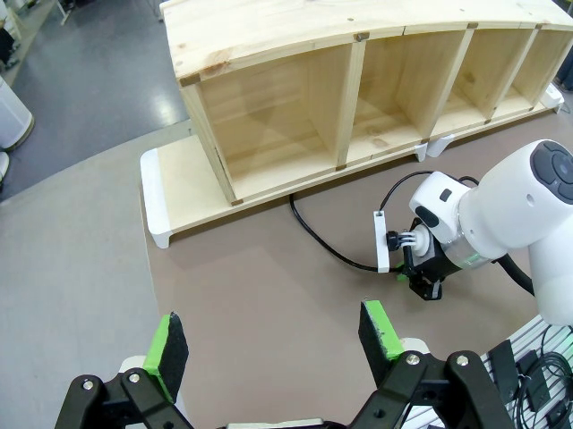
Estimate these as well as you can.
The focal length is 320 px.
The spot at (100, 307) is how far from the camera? 4.3 feet
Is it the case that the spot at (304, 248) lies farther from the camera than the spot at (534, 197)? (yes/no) yes
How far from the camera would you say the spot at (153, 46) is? 7.3 feet
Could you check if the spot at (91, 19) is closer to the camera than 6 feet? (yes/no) no
